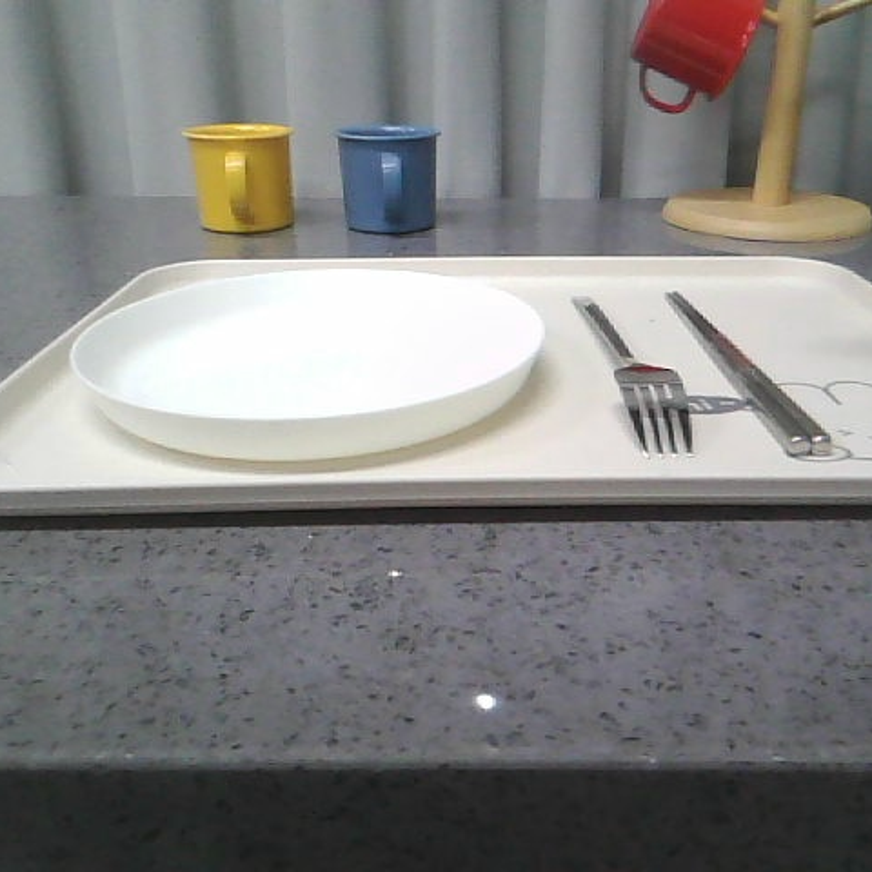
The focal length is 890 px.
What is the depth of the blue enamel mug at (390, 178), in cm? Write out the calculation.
Opposite edges: (344, 178), (435, 178)
Physical span ≈ 6.4 cm
Apparent span = 435 − 344 = 91 px
Distance from the camera = focal length × physical span ÷ apparent span = 890 × 6.4 ÷ 91 = 62.6 cm
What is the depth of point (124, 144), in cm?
81.9
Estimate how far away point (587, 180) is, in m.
0.766
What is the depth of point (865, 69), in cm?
77.8
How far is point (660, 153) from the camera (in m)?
0.765
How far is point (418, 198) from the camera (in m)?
0.632
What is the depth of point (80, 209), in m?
0.837
